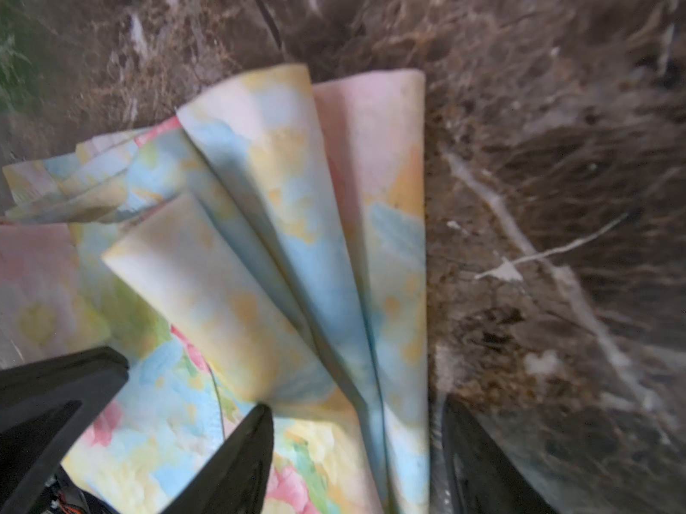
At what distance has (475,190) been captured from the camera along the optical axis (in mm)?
75

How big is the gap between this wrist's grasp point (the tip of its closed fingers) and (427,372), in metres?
0.028

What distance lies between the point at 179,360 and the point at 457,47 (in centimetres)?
14.9

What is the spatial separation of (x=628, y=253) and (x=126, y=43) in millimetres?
188

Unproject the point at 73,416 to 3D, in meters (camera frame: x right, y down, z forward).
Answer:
(-0.108, 0.060, 0.122)

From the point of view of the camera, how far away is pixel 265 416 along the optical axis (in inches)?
3.52

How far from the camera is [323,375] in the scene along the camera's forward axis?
0.290ft

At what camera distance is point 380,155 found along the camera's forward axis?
0.072m

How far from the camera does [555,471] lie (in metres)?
0.083

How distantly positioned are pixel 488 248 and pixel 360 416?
0.063m

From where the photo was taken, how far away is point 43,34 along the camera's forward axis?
153mm

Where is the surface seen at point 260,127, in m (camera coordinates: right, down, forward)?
(-0.019, -0.027, 0.066)

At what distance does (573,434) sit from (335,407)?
6.8cm

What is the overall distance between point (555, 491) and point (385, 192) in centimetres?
9.9

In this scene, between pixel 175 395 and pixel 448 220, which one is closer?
pixel 448 220

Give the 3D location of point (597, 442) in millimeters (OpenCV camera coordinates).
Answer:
(70, 48, 75)

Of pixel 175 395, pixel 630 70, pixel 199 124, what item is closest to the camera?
pixel 630 70

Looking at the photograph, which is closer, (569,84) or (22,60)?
(569,84)

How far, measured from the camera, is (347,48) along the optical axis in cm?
8.2

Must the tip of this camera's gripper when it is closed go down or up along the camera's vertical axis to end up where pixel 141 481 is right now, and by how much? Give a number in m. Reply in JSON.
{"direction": "down", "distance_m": 0.057}

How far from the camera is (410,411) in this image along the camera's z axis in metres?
0.088

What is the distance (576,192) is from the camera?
6.4cm

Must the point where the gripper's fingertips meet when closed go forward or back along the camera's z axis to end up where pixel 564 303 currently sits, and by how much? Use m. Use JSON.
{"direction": "back", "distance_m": 0.024}

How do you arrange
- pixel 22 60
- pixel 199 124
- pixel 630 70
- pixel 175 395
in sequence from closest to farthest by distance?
pixel 630 70
pixel 199 124
pixel 175 395
pixel 22 60

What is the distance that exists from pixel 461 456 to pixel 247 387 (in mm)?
63

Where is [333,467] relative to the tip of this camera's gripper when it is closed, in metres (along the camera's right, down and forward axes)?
(-0.007, 0.017, 0.004)

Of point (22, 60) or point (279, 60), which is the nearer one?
point (279, 60)
